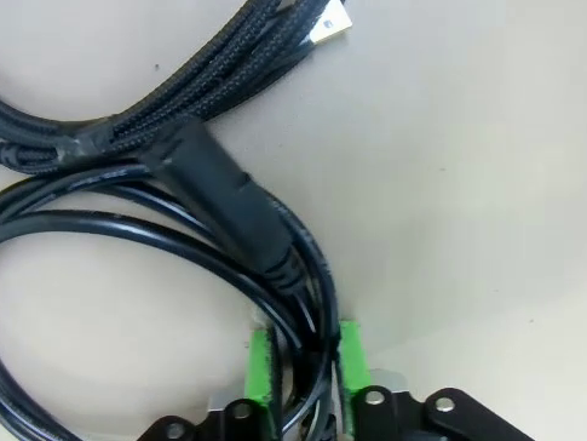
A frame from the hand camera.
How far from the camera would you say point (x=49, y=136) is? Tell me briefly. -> The z-distance from the camera to point (x=49, y=136) is 117 millimeters.
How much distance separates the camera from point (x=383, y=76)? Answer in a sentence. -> In this image, the depth of point (x=383, y=76) is roughly 125 millimeters.
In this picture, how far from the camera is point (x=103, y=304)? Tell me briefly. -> The image puts point (x=103, y=304) at a depth of 150 millimeters.
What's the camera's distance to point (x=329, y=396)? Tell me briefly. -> Judging by eye, point (x=329, y=396) is 152 millimeters from the camera.
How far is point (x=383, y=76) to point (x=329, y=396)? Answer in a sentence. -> A straight line from point (x=383, y=76) to point (x=329, y=396) would be 112 millimeters long.
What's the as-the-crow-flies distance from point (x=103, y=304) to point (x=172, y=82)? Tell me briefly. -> Going straight from point (x=103, y=304) to point (x=172, y=82) covers 87 millimeters.
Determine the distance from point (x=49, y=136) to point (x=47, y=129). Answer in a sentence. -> The vector from point (x=49, y=136) to point (x=47, y=129) has a length of 3 millimeters.
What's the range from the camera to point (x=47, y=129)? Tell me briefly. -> The range from the camera to point (x=47, y=129) is 118 millimeters.
